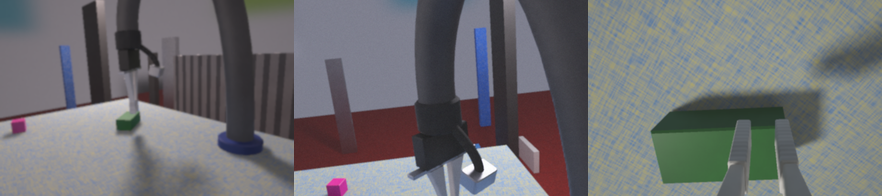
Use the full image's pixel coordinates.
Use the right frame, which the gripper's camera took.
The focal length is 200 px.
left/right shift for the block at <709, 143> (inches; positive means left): 1.4
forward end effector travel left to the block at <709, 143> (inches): 0.7
